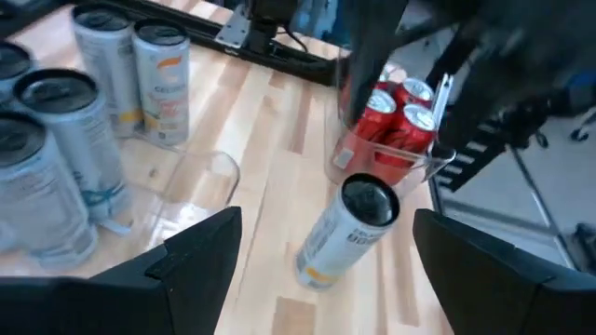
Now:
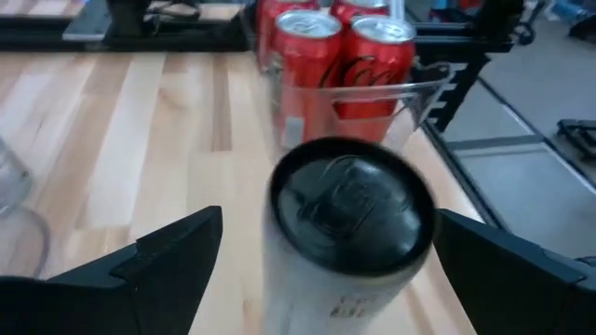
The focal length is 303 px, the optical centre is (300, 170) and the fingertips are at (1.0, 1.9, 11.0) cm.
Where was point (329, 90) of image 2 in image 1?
[373, 144]
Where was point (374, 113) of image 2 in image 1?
[398, 164]
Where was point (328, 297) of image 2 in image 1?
[349, 228]
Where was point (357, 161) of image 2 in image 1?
[376, 187]
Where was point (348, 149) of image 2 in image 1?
[374, 181]
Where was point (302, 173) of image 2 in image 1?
[351, 185]
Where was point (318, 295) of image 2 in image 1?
[345, 226]
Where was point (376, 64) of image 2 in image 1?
[408, 137]
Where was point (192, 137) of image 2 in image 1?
[278, 136]
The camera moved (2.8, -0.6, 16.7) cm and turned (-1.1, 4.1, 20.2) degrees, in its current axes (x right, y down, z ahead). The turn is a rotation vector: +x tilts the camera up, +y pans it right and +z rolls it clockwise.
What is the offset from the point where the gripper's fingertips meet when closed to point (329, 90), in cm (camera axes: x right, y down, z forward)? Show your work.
Same point in image 1: (373, 144)
Lens distortion: small
Corrected for the turn = (373, 144) rotated by (1.1, -4.1, -20.2) degrees = (337, 119)
Disparity in y = 119 - 90 = 29 px
Pixels from centre = 119 - 170 = -51 px
Depth = (focal length * move down - pixels from centre * move ahead) / disparity = (303 * (-0.6) - (-51) * 16.7) / 29 = (-181.8 - (-851.7)) / 29 = 669.9 / 29 = 23.1 cm
Right of the camera = (x - centre x) * depth / focal length = (329 - 300) * 23.1 / 303 = 2.2 cm
Down from the camera = (y - centre y) * depth / focal length = (90 - 170) * 23.1 / 303 = -6.1 cm
From the fingertips = (right, down, depth) - fingertips = (2.2, -6.1, 23.1) - (1.0, 1.9, 11.0) = (1.2, -8.0, 12.1) cm
Would the fingertips close on that exact spot? no
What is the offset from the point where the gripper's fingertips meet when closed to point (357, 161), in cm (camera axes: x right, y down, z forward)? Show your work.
Same point in image 1: (376, 187)
Lens distortion: small
Corrected for the turn = (376, 187) rotated by (1.1, -4.1, -20.2) degrees = (354, 158)
Disparity in x = 354 - 357 = -3 px, too small to triangulate
Estimated depth ≈ 11.2 cm
Right of the camera = (x - centre x) * depth / focal length = (357 - 300) * 11.2 / 303 = 2.1 cm
Down from the camera = (y - centre y) * depth / focal length = (161 - 170) * 11.2 / 303 = -0.3 cm
From the fingertips = (right, down, depth) - fingertips = (2.1, -0.3, 11.2) - (1.0, 1.9, 11.0) = (1.1, -2.2, 0.2) cm
Would the fingertips close on that exact spot? no
